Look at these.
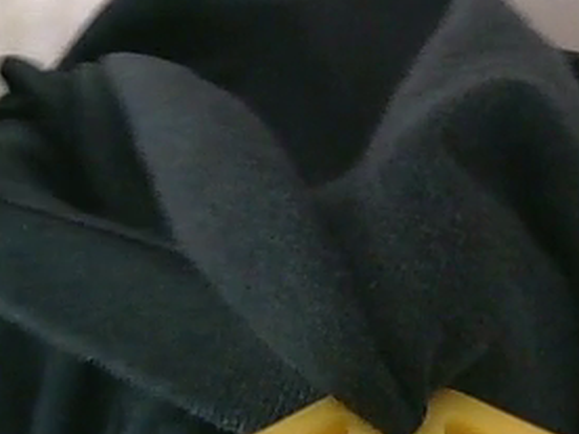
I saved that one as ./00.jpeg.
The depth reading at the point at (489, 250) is 10.6 cm.
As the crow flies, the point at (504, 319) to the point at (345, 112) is 22.6 cm.
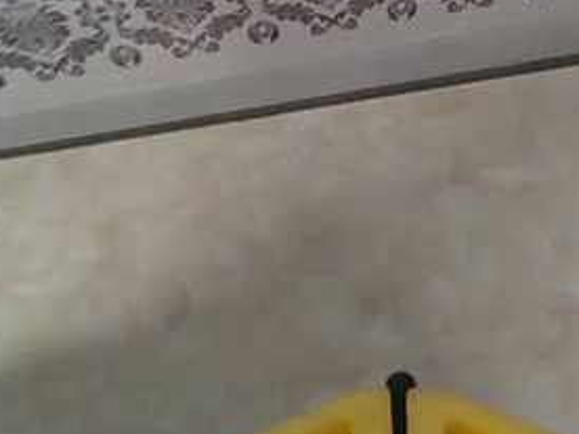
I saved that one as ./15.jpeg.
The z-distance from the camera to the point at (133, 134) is 39.3 cm.
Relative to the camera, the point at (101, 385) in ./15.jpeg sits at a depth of 34.3 cm.
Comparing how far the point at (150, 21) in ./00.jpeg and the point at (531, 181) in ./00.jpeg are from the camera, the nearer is the point at (531, 181) in ./00.jpeg.
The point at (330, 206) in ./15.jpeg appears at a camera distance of 35.7 cm.
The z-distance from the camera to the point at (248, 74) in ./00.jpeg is 35.1 cm.
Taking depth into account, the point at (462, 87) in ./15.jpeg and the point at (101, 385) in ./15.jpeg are 19.8 cm apart.
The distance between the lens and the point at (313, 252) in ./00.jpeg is 9.4 cm.
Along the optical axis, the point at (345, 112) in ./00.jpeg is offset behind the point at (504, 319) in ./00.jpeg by 22.0 cm.
